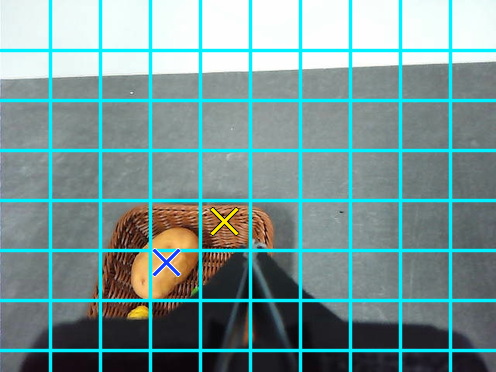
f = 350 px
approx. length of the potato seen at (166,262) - 9.2 cm
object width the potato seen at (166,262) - 6.1 cm
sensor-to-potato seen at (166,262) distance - 38.8 cm
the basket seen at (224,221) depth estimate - 42.3 cm
